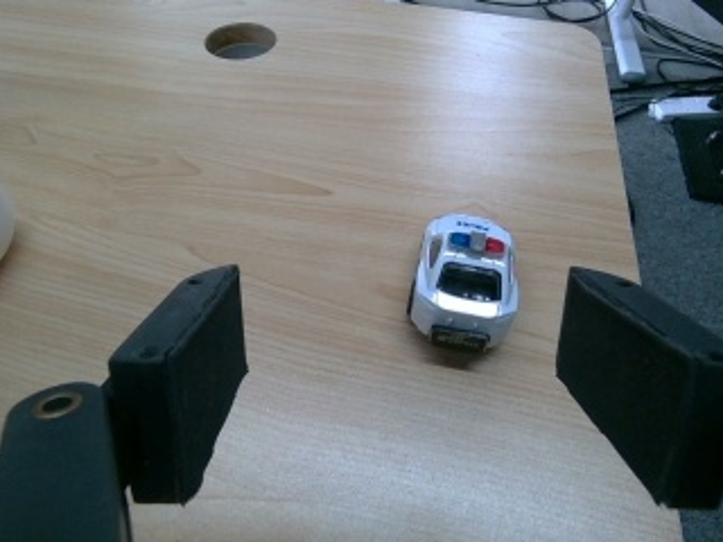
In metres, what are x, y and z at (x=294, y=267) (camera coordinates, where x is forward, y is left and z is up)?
(0.225, 0.030, 0.002)

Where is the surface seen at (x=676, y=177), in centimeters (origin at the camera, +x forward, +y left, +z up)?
(120.2, -77.4, 23.1)

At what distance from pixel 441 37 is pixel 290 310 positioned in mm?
250

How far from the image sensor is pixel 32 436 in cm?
5.8

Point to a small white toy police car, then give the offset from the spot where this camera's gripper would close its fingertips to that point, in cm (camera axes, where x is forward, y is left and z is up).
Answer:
[464, 281], offset (7.5, -3.1, 0.2)

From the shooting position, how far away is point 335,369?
0.195 meters

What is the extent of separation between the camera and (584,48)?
13.70 inches

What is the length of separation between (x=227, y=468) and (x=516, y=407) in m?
0.108

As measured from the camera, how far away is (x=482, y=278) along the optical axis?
0.187 m

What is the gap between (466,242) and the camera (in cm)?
18.6

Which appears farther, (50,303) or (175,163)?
(175,163)

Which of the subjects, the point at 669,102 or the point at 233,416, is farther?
the point at 669,102

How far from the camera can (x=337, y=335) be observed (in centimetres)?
20.4

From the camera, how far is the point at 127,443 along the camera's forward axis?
69 millimetres

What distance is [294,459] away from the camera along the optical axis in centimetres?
17.4

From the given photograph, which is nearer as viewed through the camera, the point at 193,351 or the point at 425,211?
the point at 193,351

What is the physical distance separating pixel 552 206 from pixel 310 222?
0.124 m

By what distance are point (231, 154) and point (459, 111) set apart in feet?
0.455
